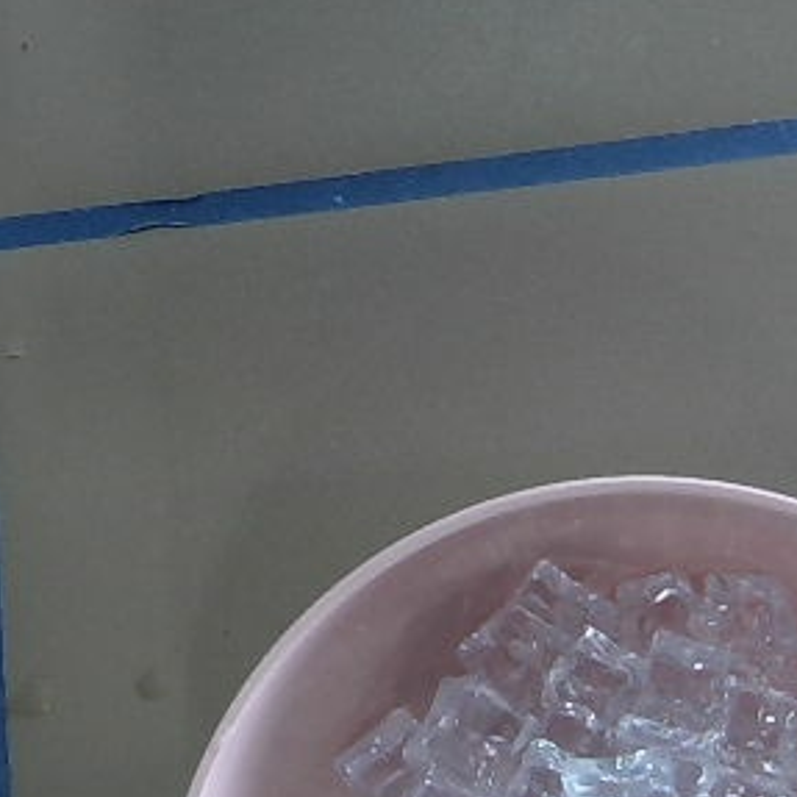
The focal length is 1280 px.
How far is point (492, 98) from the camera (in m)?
0.377
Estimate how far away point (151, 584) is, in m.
0.374
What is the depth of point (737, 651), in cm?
31.0
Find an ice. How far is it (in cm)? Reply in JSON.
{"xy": [373, 767], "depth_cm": 32.6}
